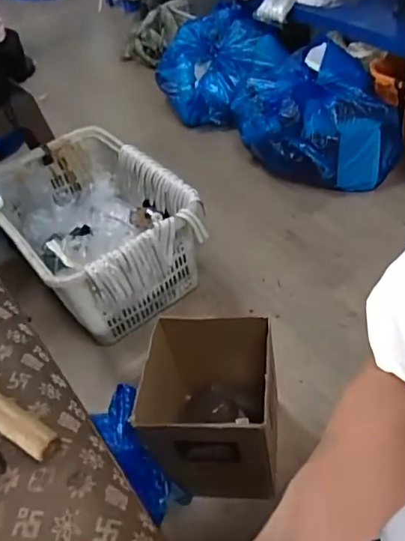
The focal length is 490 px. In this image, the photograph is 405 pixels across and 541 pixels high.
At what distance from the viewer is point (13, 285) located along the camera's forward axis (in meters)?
1.681

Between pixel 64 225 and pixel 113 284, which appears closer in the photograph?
pixel 113 284

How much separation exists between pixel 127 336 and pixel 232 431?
63.1 centimetres

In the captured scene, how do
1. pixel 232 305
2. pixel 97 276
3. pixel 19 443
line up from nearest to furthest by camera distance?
pixel 19 443 → pixel 97 276 → pixel 232 305

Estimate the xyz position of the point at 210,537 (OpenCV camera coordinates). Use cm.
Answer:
(2.2, 57.6, 108.7)

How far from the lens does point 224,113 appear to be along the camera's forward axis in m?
2.161

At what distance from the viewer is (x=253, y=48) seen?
2.161 meters

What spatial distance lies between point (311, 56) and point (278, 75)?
144mm

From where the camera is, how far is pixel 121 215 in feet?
5.361

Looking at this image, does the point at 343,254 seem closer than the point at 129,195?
Yes

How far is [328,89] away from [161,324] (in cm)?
115.1

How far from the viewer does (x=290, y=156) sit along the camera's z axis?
1755mm

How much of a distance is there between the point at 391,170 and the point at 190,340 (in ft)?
3.714

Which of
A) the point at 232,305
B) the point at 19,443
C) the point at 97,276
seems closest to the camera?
the point at 19,443

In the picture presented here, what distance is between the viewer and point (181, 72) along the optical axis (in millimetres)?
2240

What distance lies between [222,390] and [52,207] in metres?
0.886

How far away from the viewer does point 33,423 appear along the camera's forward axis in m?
0.473

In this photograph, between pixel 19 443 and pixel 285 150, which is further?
pixel 285 150

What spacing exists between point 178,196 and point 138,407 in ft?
2.128

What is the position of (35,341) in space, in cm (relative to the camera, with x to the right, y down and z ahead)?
(-19.2, 8.2, 60.7)

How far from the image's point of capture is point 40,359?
22.72 inches

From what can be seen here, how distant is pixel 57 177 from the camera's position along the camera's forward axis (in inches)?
66.29

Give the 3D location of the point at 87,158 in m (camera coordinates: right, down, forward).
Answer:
(-0.375, -0.373, 1.678)
